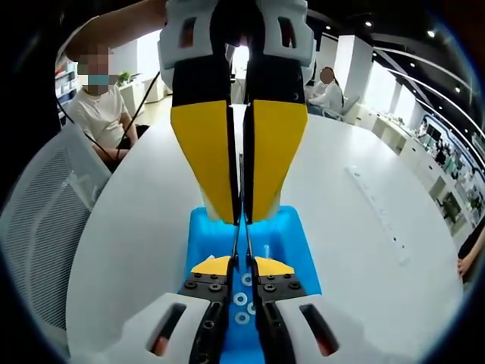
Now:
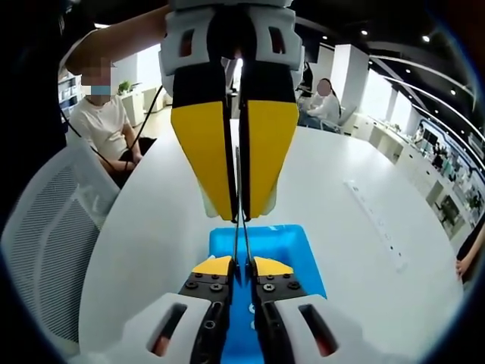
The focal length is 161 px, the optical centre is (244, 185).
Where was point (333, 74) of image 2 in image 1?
[337, 64]
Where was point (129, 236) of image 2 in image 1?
[116, 219]
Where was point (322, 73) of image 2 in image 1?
[325, 62]
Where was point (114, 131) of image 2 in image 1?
[112, 120]
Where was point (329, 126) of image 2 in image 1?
[331, 115]
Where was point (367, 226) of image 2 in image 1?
[368, 214]
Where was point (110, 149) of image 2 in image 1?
[107, 138]
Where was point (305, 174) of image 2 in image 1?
[303, 157]
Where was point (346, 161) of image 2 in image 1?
[347, 147]
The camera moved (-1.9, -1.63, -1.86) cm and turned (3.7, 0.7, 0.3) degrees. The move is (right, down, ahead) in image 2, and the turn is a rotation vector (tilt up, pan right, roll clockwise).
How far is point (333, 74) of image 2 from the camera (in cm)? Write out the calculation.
Same point in image 1: (337, 64)
Lens distortion: too large to triangulate
Estimated depth ~ 290.6 cm
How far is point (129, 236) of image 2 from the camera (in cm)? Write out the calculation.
Same point in image 1: (116, 219)
Lens distortion: too large to triangulate
Estimated depth ~ 20.9 cm
